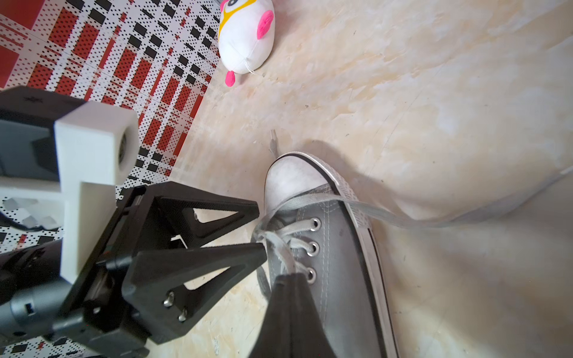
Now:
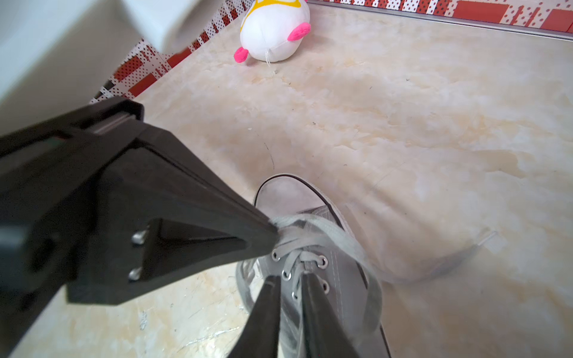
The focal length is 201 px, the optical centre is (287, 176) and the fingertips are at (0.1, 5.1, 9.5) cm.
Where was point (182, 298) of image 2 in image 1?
[238, 321]
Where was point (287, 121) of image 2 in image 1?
[283, 117]
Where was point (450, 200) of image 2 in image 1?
[495, 116]
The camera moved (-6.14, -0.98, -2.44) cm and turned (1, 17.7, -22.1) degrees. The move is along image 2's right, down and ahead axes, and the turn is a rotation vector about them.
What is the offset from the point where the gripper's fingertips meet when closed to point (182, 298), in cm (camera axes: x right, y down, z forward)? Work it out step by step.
In image 1: (238, 321)
Lens distortion: small
Corrected for the turn = (238, 321) rotated by (-1, -17.7, 22.1) degrees = (98, 306)
Parallax in x = 98 − 182 = -84 px
Pixels from centre = 98 − 287 = -189 px
Depth = (focal length × move right − pixels from centre × move ahead) / parallax = (201 × (-6.14) − (-189) × (-2.44)) / (-84) = (-1234.14 − 461.16) / (-84) = -1695.3 / (-84) = 20.2 cm
Right of the camera ≈ -10.7 cm
Down from the camera ≈ 11.6 cm
Offset = (right, down, depth) − fingertips = (-10.7, 11.6, 20.2) − (0.1, 5.1, 9.5) = (-10.8, 6.5, 10.7) cm
Between the fingers? no
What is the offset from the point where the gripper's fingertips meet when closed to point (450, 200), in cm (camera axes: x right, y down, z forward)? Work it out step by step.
In image 1: (495, 116)
Lens distortion: small
Corrected for the turn = (495, 116) rotated by (-1, -17.7, 22.1) degrees = (400, 187)
Parallax in x = 400 − 450 = -50 px
Pixels from centre = 400 − 287 = 113 px
Depth = (focal length × move right − pixels from centre × move ahead) / parallax = (201 × (-6.14) − 113 × (-2.44)) / (-50) = (-1234.14 − (-275.72)) / (-50) = -958.42 / (-50) = 19.2 cm
Right of the camera ≈ 15.6 cm
Down from the camera ≈ 2.1 cm
Offset = (right, down, depth) − fingertips = (15.6, 2.1, 19.2) − (0.1, 5.1, 9.5) = (15.5, -3.0, 9.7) cm
Between the fingers? no
